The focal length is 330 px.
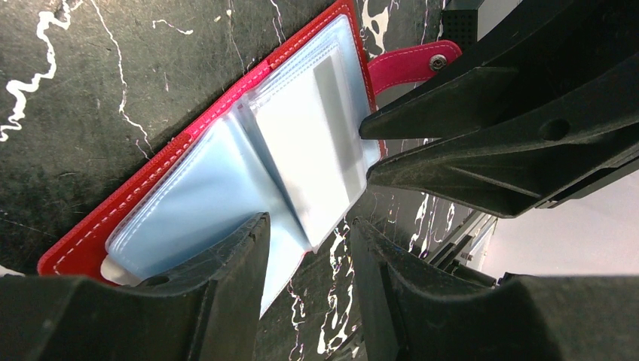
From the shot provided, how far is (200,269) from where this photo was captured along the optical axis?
3.34 inches

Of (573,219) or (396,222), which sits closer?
(396,222)

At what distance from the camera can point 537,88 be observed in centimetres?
15.5

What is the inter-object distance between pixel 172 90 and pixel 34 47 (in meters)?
0.036

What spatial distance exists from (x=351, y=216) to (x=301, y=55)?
0.121m

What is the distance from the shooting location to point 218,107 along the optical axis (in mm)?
118

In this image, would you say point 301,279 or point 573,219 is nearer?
point 301,279

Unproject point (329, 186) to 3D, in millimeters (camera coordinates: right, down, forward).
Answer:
(8, 2, 171)

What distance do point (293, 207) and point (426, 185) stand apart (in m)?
0.071

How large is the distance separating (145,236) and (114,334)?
6.8cm

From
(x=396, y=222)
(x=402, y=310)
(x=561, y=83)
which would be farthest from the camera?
(x=396, y=222)

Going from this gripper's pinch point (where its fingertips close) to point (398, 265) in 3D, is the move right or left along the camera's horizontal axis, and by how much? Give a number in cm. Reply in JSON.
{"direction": "right", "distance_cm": 2.5}

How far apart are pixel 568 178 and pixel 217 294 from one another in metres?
0.150

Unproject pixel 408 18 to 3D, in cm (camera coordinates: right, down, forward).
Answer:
(6.0, -10.5, 20.5)

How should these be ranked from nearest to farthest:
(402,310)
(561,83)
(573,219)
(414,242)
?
1. (402,310)
2. (561,83)
3. (414,242)
4. (573,219)

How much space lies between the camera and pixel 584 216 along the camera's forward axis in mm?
573

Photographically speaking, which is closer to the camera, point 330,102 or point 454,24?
point 330,102

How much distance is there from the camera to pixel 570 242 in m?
0.600

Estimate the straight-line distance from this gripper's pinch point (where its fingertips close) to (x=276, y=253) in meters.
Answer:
0.026

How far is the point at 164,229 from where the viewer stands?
0.352 ft

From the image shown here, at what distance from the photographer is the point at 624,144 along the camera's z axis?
0.117 meters

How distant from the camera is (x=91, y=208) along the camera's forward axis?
0.325ft

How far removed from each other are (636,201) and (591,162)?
56.8 cm

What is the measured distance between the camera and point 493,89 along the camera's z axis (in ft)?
0.511

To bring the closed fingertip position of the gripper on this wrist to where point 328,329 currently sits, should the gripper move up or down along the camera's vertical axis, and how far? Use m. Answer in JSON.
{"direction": "down", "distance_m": 0.093}

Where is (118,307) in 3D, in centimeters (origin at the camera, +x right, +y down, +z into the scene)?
(-2.5, 1.6, 4.1)

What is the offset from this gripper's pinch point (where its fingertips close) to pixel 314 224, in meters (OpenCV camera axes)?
(0.003, 0.004, 0.020)
